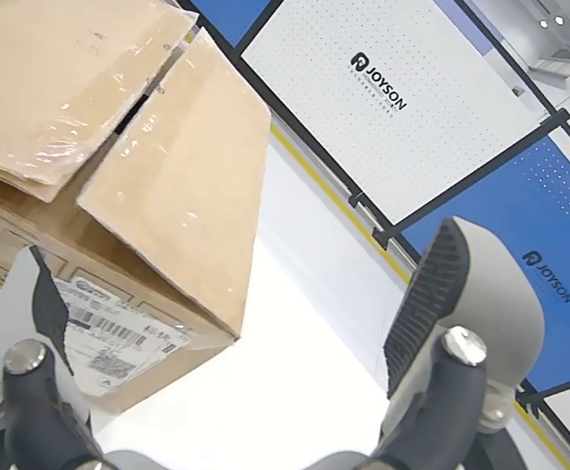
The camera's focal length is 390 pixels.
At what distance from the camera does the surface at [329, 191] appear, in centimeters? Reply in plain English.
The surface at [329, 191] is at a depth of 243.3 cm.
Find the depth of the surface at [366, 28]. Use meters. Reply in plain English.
In camera coordinates, the surface at [366, 28] has a depth of 2.151 m.
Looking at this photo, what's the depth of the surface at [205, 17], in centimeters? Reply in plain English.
The surface at [205, 17] sits 235.5 cm from the camera.
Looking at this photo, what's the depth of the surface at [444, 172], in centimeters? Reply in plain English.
The surface at [444, 172] appears at a camera distance of 234.7 cm.
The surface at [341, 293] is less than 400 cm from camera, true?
Yes
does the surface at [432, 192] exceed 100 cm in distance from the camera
Yes
